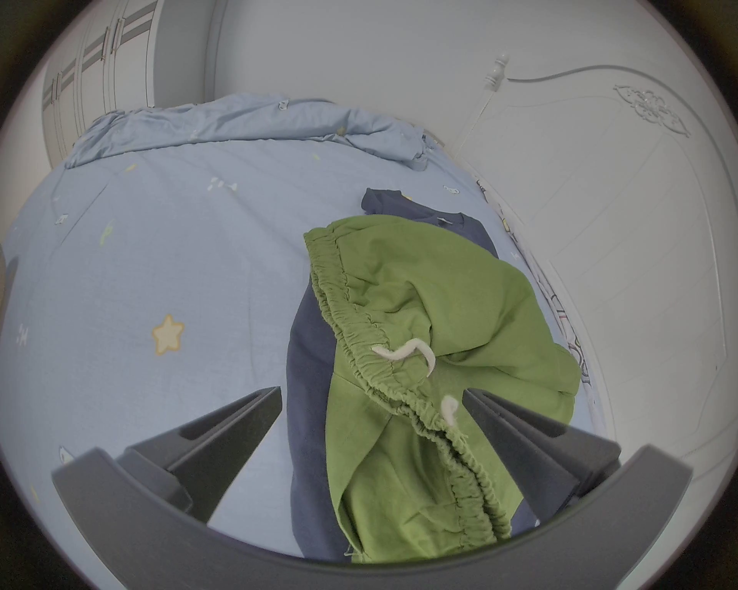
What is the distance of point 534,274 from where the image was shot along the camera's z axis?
394mm

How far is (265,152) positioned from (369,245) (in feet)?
1.19

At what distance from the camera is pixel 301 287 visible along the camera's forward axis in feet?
0.64

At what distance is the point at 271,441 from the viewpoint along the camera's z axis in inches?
4.52

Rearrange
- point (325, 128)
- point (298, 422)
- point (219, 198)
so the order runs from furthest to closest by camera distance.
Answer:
1. point (325, 128)
2. point (219, 198)
3. point (298, 422)

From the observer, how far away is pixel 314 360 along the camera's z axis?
0.495 ft

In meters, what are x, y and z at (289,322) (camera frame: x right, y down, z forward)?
(-0.071, 0.024, 0.170)

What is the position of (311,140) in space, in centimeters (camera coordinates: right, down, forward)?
(-15.1, -40.8, 43.3)

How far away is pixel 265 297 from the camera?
0.576ft

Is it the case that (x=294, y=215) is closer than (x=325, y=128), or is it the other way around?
(x=294, y=215)

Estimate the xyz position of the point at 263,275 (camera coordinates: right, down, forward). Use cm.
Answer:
(-10.7, -2.0, 18.6)

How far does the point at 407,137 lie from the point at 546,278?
54.0 cm

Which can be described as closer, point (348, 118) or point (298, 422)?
point (298, 422)

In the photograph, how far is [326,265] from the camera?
0.17 m

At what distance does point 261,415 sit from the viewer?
69mm

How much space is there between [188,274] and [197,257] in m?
0.02

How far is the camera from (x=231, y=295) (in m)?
0.17

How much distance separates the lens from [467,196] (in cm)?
50.8

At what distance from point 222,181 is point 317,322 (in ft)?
0.95

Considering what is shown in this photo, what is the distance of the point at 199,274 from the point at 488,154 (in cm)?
90.4

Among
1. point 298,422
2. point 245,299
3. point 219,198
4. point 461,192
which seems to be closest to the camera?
point 298,422

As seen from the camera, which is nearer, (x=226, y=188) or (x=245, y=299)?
(x=245, y=299)

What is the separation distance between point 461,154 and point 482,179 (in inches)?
9.00
